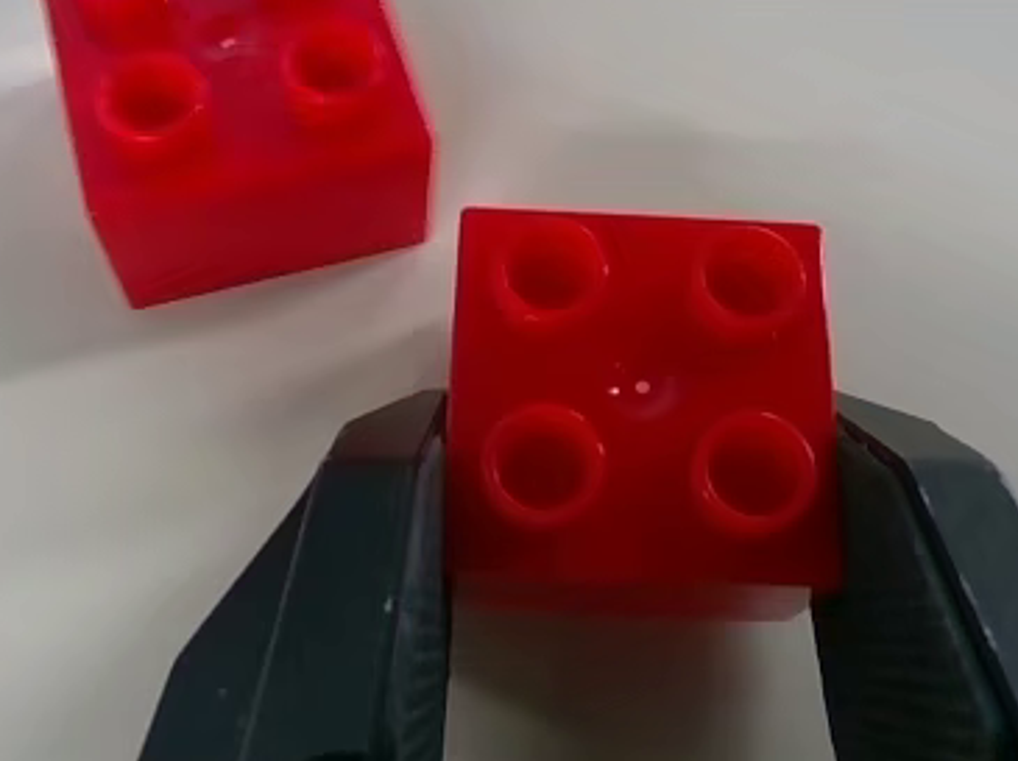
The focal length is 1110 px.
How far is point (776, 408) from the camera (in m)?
0.092
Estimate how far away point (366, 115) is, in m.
0.106
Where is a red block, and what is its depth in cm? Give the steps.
Location: (637, 402)
Endpoints: (449, 406), (836, 421)
Size in pixels = √((836 − 449)² + (421 − 406)²) = 387 px
Physical size ≈ 3.3 cm
Depth = focal length × physical size / size in pixels = 1110 × 3.3 / 387 = 9.5 cm
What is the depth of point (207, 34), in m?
0.112
